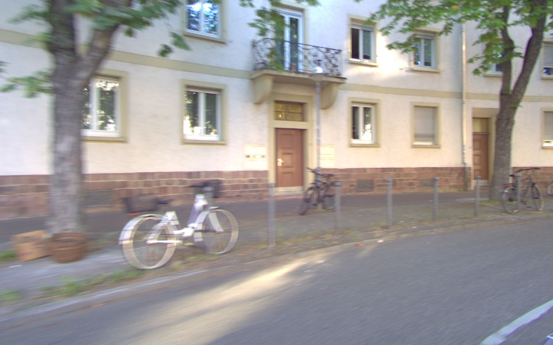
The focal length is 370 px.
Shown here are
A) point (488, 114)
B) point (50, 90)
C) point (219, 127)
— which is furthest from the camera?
point (488, 114)

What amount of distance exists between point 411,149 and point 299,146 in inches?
194

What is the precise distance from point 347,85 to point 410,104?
297 cm

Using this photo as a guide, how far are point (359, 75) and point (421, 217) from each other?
652 cm

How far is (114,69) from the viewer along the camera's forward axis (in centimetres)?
921

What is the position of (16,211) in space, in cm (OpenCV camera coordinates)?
(-567, 81, 789)

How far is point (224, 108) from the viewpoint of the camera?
11142 millimetres

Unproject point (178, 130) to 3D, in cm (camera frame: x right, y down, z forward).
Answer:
(-280, -115, 1035)

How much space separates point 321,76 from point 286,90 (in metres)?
1.29

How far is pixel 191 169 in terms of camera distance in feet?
34.8

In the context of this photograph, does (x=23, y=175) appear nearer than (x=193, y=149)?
Yes

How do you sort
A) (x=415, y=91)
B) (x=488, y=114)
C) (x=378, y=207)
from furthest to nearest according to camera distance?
(x=488, y=114) > (x=415, y=91) > (x=378, y=207)

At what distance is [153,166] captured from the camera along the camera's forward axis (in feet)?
32.6

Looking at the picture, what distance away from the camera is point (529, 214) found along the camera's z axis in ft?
31.1

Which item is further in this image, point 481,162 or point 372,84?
point 481,162

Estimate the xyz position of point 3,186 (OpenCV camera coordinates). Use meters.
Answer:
(-5.86, 0.28, 7.73)

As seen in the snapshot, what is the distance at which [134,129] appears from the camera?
958 centimetres

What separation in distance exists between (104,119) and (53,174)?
4.52m

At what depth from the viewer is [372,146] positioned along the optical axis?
1411 centimetres

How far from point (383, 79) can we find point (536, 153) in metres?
8.14

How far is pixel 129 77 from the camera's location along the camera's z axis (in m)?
9.47

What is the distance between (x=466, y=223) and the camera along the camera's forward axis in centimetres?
836

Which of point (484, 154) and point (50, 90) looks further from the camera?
point (484, 154)
